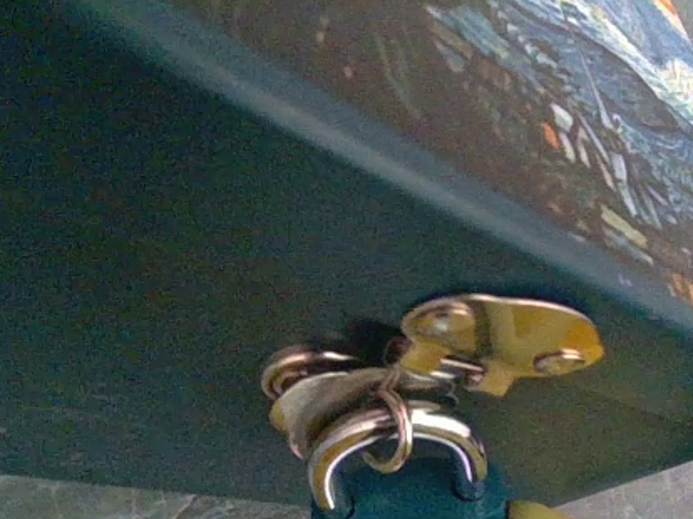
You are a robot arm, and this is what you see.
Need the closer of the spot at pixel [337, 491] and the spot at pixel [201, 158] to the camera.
It looks like the spot at pixel [201, 158] is nearer.

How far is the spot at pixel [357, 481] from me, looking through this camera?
The spot at pixel [357, 481] sits about 8.4 cm away.

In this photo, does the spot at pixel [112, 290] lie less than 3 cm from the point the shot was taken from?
No.

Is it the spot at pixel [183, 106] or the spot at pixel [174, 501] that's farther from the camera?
The spot at pixel [174, 501] is the more distant one.

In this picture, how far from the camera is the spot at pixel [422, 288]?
It's about 6.1 cm away.

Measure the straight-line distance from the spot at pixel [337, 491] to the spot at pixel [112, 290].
My estimate is 3.5 cm.

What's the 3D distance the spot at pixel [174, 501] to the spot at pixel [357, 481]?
They're about 8.2 cm apart.

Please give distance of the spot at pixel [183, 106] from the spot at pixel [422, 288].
Close to 2.7 cm.

